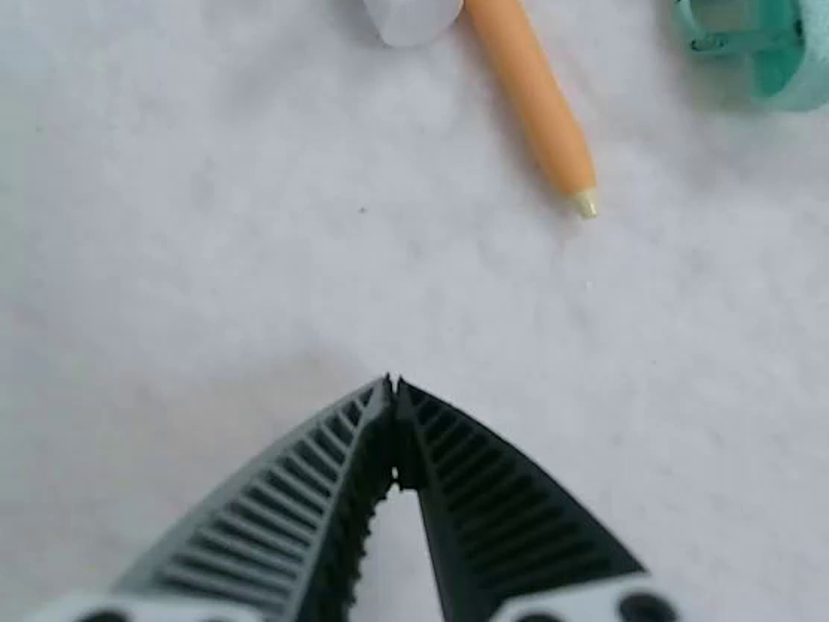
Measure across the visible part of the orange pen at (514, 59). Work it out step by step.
Actual size ≈ 1.1 cm
Opposite edges: (495, 69), (539, 47)
Apparent size = √((539 − 495)² + (69 − 47)²) = 49 px
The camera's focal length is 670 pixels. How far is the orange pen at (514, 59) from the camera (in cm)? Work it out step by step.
Distance = focal length × actual size ÷ apparent size = 670 × 1.1 ÷ 49 = 15.0 cm
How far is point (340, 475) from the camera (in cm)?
9.8
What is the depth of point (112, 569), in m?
0.137
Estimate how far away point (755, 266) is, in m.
0.147
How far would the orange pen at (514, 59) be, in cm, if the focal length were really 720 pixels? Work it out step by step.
Distance = focal length × actual size ÷ apparent size = 720 × 1.1 ÷ 49 = 16.2 cm
